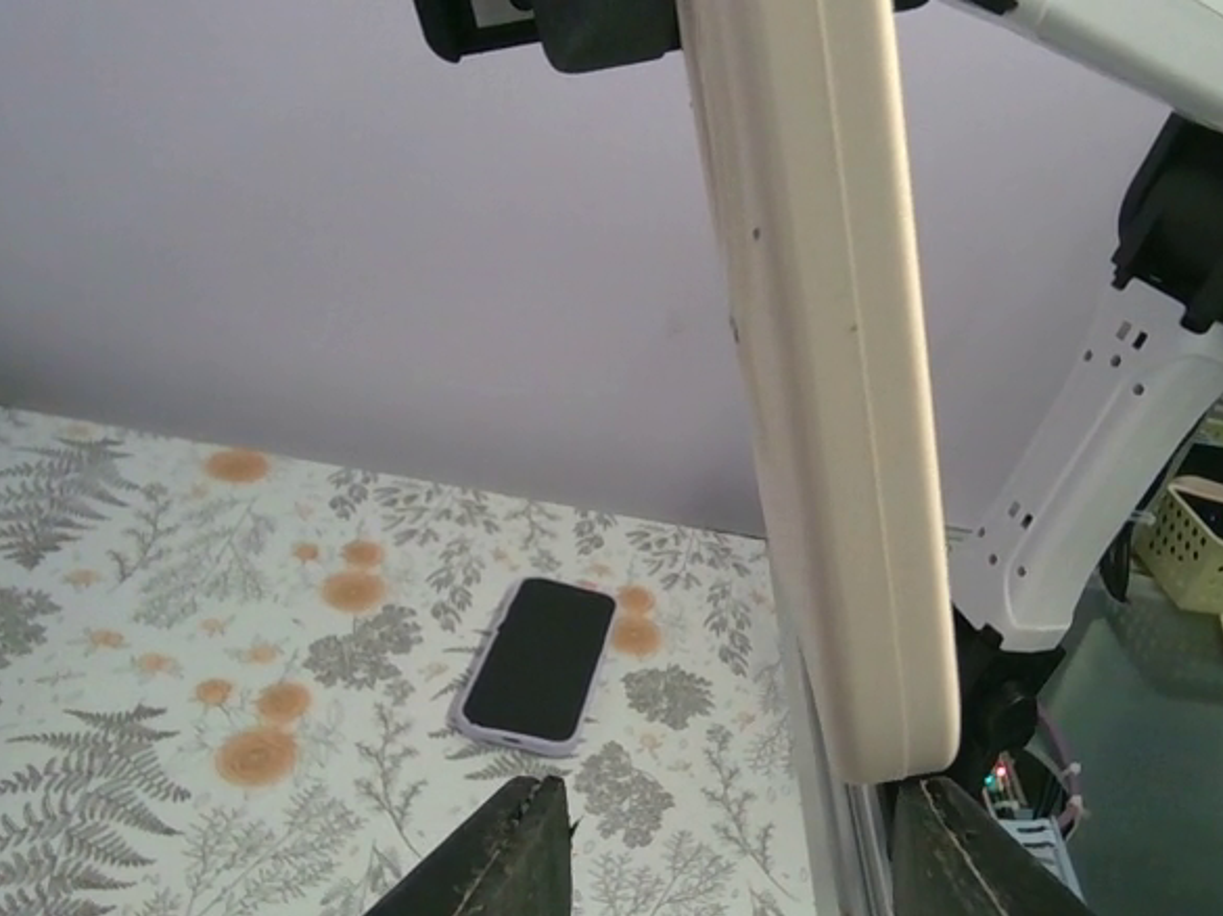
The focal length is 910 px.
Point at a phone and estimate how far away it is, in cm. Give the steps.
Position in the image: (521, 701)
Opposite edges: (481, 649), (595, 683)
Size in pixels = √((595 - 481)² + (683 - 649)²) = 119 px
Physical size ≈ 7.8 cm
Distance = focal length · physical size / size in pixels = 910 · 7.8 / 119 = 59.6 cm
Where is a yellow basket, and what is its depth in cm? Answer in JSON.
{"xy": [1211, 574], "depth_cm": 82.0}
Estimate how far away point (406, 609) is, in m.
0.618
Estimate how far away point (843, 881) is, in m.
0.523
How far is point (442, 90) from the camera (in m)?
0.642
